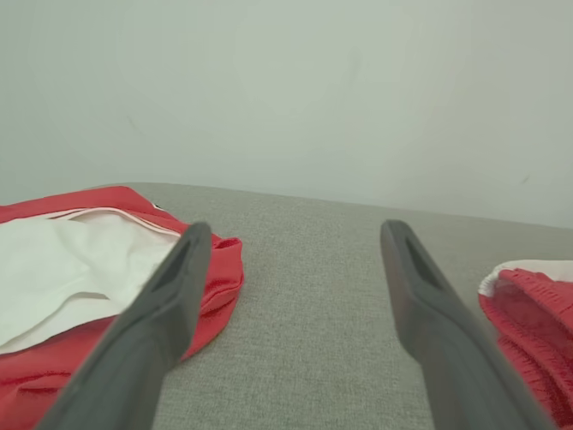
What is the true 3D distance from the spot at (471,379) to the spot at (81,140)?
roughly 67.1 cm

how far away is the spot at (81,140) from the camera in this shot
roughly 63.1 cm

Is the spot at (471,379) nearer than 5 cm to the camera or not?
no

